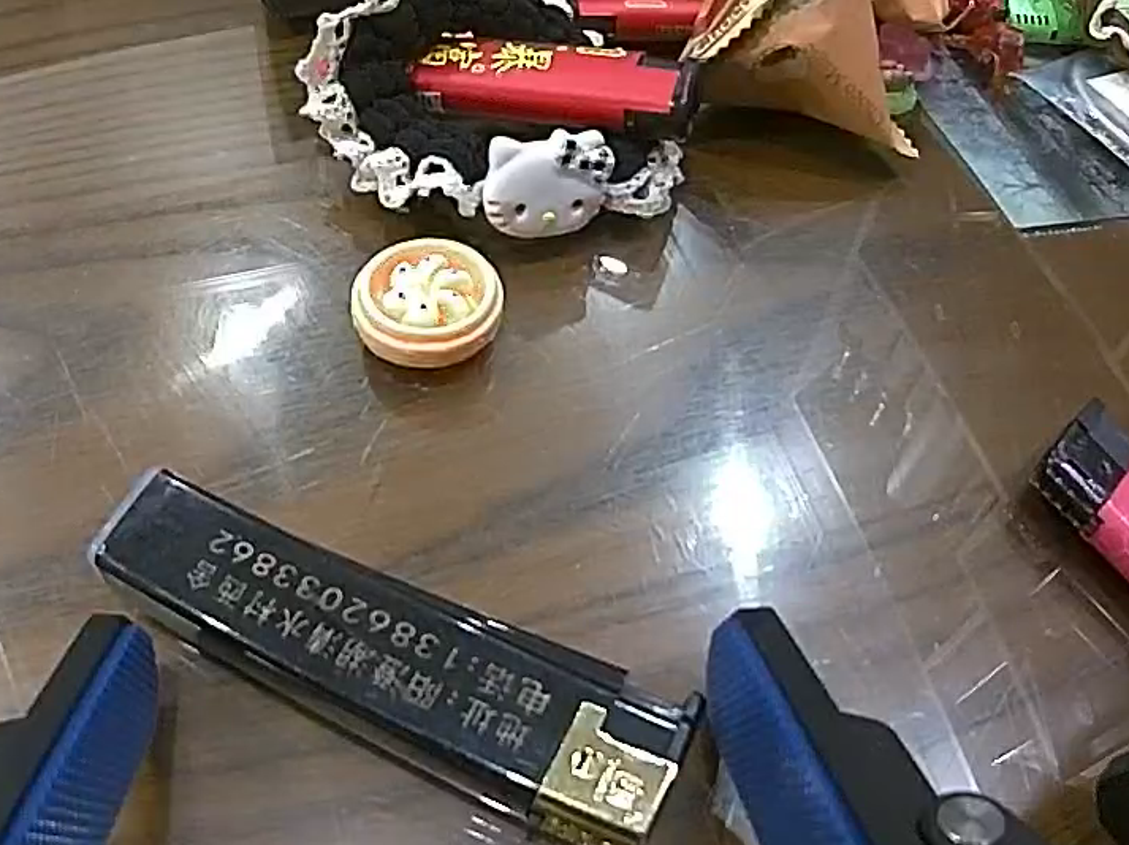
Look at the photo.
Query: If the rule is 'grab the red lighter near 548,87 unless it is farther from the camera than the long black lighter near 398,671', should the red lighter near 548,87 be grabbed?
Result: no
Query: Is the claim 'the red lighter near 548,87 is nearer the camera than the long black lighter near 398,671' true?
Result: no
